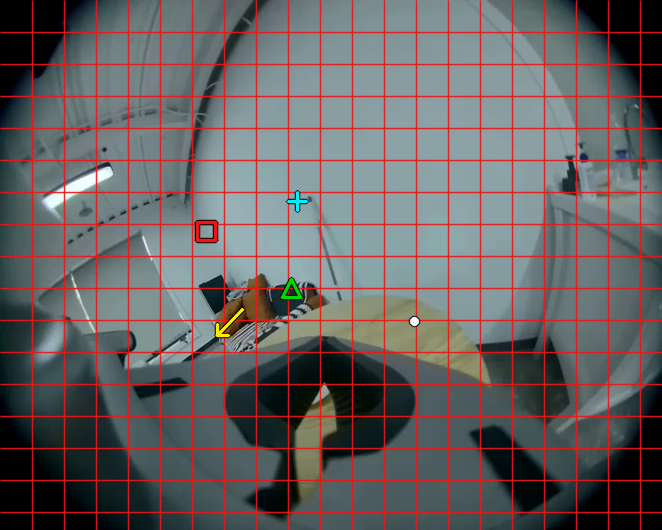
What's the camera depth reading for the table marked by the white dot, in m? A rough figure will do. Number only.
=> 0.3
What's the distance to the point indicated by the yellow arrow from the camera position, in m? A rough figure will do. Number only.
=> 2.2
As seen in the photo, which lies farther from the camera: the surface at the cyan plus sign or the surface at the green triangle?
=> surface at the green triangle
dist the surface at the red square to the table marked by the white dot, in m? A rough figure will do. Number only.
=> 3.1
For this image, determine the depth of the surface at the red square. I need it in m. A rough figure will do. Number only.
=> 2.2
